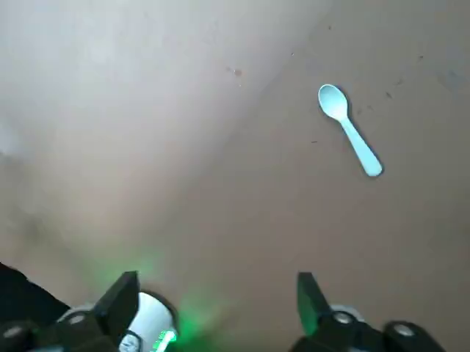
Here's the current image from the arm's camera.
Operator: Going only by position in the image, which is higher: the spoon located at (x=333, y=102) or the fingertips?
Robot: the spoon located at (x=333, y=102)
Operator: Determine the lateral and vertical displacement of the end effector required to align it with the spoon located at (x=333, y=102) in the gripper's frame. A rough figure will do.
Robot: 15 cm to the right, then 13 cm up
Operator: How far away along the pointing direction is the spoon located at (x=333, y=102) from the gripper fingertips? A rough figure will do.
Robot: approx. 27 cm
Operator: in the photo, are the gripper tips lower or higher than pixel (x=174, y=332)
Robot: higher
